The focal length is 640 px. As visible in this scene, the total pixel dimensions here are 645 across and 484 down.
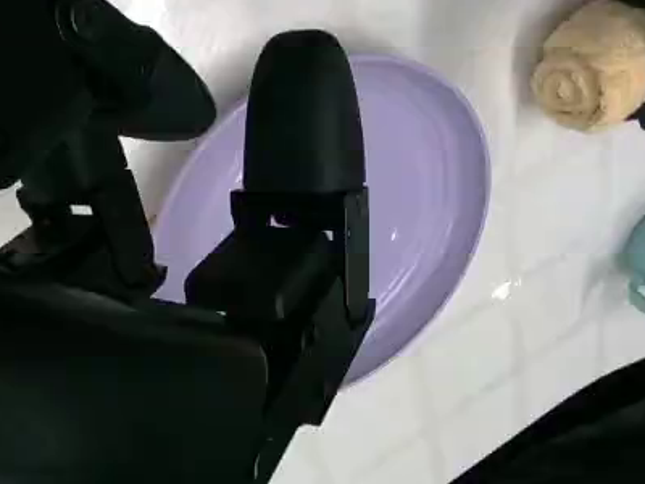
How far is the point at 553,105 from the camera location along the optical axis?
0.358m

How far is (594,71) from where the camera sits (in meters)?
0.332

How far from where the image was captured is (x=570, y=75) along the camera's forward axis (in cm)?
34.2

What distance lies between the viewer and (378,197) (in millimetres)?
357

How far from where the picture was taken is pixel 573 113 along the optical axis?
13.89 inches

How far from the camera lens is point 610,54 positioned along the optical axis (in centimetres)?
32.7
